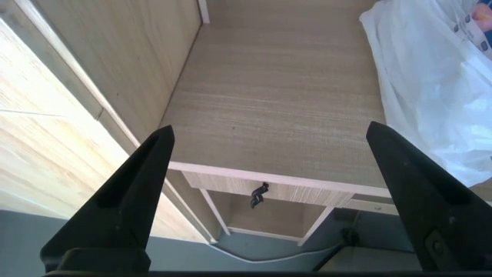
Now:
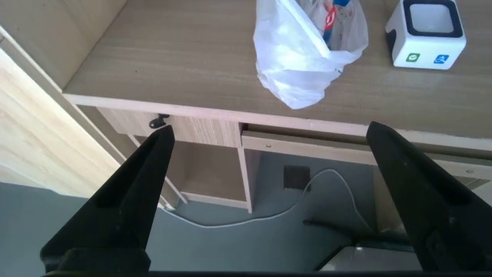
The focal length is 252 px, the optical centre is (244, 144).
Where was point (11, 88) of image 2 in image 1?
[90, 155]
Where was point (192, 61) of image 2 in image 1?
[299, 114]
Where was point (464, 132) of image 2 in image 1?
out of view
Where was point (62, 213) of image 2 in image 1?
hidden
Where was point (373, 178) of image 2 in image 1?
hidden
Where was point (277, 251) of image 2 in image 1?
out of view
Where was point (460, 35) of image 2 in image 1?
out of view
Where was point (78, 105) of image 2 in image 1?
hidden
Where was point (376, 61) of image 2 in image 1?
out of view
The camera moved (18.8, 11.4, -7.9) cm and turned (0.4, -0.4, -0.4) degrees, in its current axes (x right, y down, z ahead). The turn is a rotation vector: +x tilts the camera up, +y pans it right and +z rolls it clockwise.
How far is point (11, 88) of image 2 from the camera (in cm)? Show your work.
Match in image 1: (90, 155)
Lens distortion: small
Without the rotation = (90, 155) rotated by (-0.4, 0.4, 0.4) degrees = (92, 156)
Shift in x = 92 - 11 = 81 px
Pixels from centre = 92 - 244 = -152 px
Depth = (focal length * move right - pixels from centre * move ahead) / shift = (252 * 18.8 - (-152) * (-7.9)) / 81 = (4737.6 - 1200.8) / 81 = 3536.8 / 81 = 43.7 cm
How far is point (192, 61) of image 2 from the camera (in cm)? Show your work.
Match in image 1: (299, 114)
Lens distortion: small
Without the rotation = (299, 114) rotated by (-0.4, 0.4, 0.4) degrees = (301, 116)
Shift in x = 301 - 192 = 109 px
Pixels from centre = 301 - 244 = 57 px
Depth = (focal length * move right - pixels from centre * move ahead) / shift = (252 * 18.8 - 57 * (-7.9)) / 109 = (4737.6 - (-450.3)) / 109 = 5187.9 / 109 = 47.6 cm
